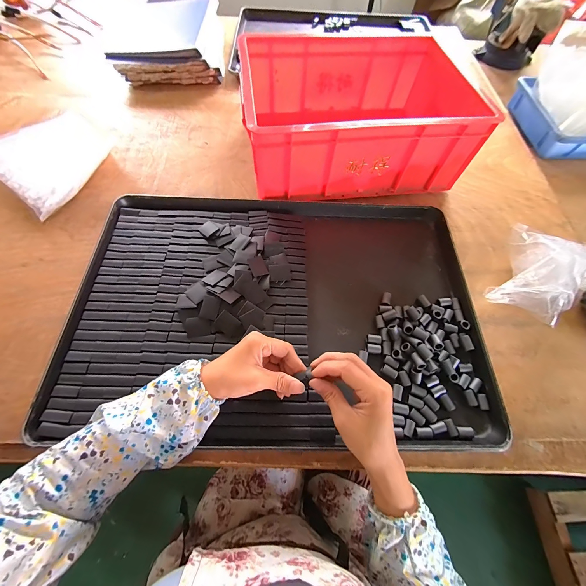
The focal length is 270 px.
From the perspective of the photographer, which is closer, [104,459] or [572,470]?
[104,459]

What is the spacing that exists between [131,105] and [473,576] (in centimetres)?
170.1

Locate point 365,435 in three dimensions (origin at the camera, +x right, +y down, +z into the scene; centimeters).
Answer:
(7.2, 14.3, 27.1)

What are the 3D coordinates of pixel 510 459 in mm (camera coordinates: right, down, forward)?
(289, 221, 358)

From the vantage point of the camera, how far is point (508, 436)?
13.17 inches

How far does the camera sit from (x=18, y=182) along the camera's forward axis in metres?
0.478

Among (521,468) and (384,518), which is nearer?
(384,518)

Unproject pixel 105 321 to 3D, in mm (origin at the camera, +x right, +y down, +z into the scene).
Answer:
(-269, 42, 387)

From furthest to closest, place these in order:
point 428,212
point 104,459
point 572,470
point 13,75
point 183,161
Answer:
point 13,75 → point 183,161 → point 428,212 → point 572,470 → point 104,459

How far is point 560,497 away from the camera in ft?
2.802

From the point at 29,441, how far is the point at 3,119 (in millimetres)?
725

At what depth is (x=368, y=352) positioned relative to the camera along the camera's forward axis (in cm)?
38.9

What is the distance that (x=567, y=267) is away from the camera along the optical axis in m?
0.392

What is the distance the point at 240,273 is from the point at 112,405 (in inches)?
8.81

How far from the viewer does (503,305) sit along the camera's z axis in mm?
430

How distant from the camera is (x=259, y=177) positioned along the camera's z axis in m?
0.469

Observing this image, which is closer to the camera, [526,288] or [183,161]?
[526,288]

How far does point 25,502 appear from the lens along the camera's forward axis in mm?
242

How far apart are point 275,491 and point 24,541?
13.32 inches

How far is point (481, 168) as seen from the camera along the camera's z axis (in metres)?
0.586

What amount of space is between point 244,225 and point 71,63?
2.416 ft

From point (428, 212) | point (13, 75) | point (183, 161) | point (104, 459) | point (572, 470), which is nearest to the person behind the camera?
point (104, 459)

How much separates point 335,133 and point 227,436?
44.5 cm
